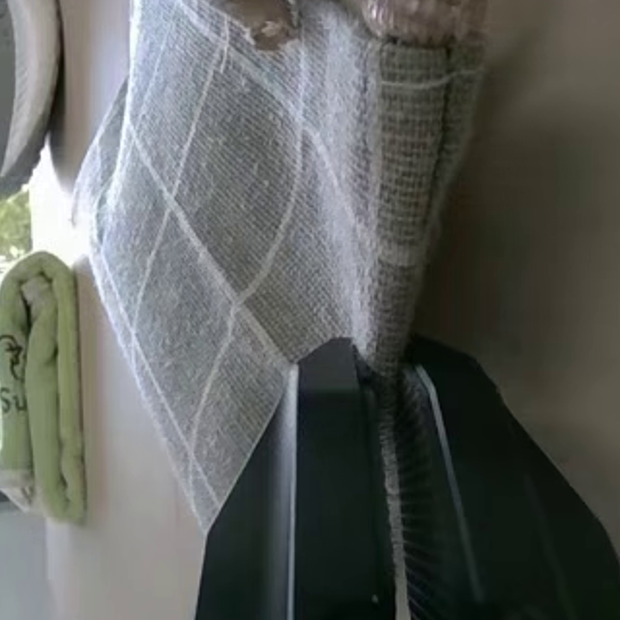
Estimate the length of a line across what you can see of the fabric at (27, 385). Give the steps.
Real span ≈ 13.3 cm
Edges: (22, 261), (32, 508)
Span in the image = √((32 - 22)² + (508 - 261)²) = 247 px
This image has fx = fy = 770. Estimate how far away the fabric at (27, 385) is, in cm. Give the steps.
Distance from the camera = focal length × real span / span in the image = 770 × 13.3 / 247 = 41.5 cm
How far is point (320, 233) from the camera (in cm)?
11.3
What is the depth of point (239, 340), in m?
0.140
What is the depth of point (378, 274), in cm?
8.4
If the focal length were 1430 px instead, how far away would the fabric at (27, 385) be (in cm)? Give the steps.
Distance from the camera = focal length × real span / span in the image = 1430 × 13.3 / 247 = 77.0 cm
